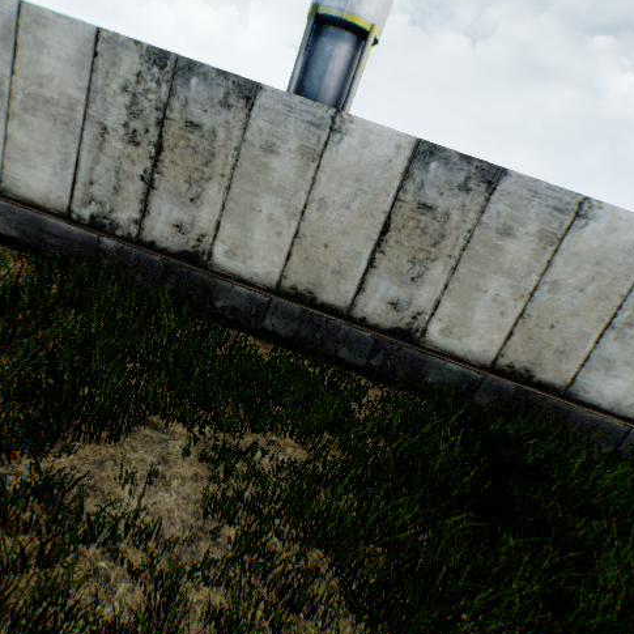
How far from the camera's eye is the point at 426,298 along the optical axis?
675 centimetres

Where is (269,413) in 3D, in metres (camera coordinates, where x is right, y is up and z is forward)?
(-0.60, -1.18, 5.22)

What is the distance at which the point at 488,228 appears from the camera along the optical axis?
632 centimetres

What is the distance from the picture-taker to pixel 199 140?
6.03 meters

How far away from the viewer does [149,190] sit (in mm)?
6329

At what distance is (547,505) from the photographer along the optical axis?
5.28 meters

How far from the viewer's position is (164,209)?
643 centimetres

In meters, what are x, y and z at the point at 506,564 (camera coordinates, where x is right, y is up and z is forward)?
(1.70, -2.22, 4.14)

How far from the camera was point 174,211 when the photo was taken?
6433mm

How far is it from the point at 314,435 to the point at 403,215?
135 inches

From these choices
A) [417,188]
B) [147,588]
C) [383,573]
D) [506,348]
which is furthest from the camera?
[506,348]

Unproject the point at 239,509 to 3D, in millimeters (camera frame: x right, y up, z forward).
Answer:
(-709, -1720, 3866)

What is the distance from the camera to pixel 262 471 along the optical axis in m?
4.48

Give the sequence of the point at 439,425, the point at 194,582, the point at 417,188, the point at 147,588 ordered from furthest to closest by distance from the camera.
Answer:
the point at 417,188
the point at 439,425
the point at 194,582
the point at 147,588

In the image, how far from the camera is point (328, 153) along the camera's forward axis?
6.03 m

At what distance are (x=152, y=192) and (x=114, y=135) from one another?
102 centimetres

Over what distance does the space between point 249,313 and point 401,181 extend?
3.18 metres

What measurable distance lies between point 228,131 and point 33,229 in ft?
12.3

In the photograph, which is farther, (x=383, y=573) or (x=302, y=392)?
(x=302, y=392)

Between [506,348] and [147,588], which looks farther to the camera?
[506,348]

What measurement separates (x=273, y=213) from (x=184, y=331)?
7.39ft

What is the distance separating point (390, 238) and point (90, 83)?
5.11 m

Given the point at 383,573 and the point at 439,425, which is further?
the point at 439,425
